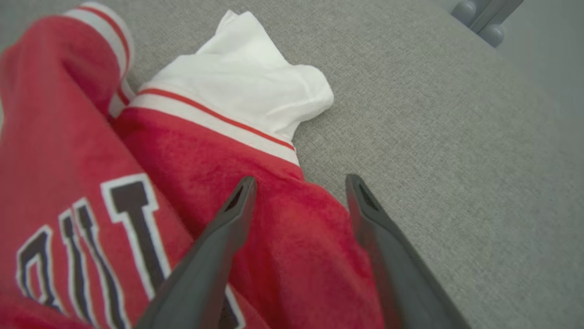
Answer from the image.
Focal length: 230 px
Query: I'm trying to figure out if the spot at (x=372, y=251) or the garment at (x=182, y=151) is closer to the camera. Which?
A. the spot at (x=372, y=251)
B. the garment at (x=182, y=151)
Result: A
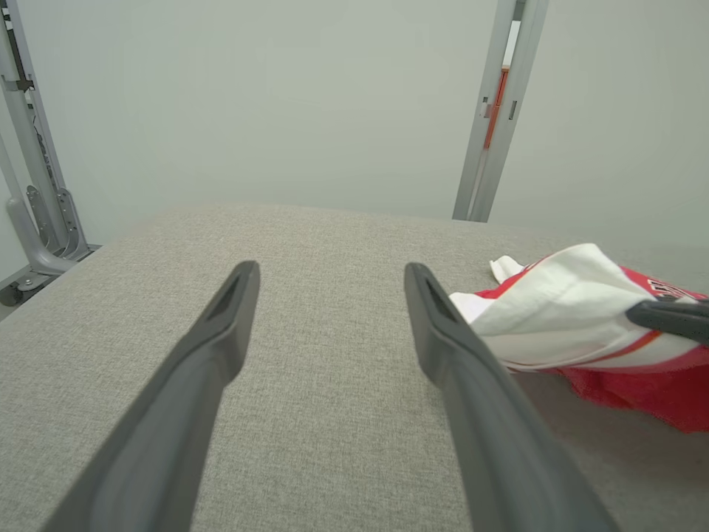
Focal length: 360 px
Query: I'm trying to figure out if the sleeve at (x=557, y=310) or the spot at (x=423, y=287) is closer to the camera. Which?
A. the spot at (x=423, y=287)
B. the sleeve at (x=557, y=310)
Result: A
